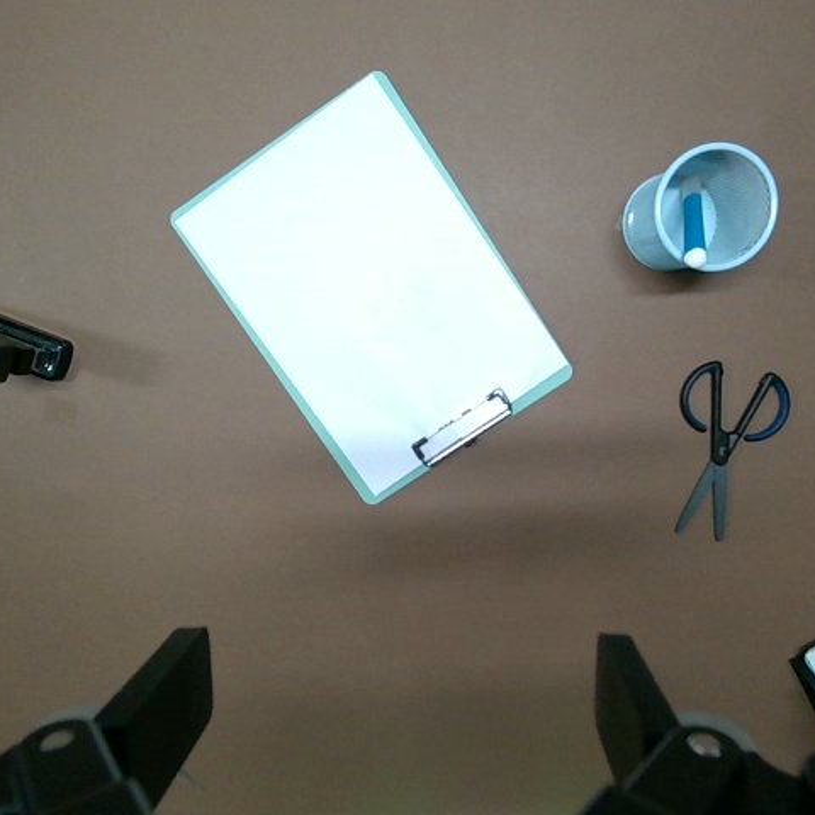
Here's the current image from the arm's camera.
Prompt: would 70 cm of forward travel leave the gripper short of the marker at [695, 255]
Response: No.

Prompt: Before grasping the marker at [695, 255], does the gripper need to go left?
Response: No.

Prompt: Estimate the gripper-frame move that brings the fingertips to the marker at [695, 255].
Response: Right 18.3 cm, up 13.3 cm, forward 30.7 cm.

